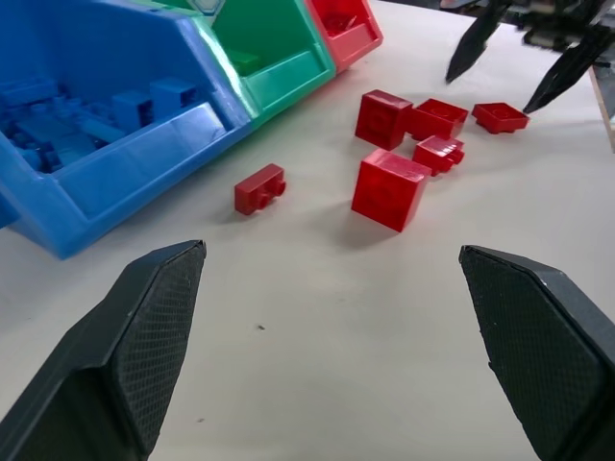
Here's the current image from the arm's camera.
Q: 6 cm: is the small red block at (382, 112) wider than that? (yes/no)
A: no
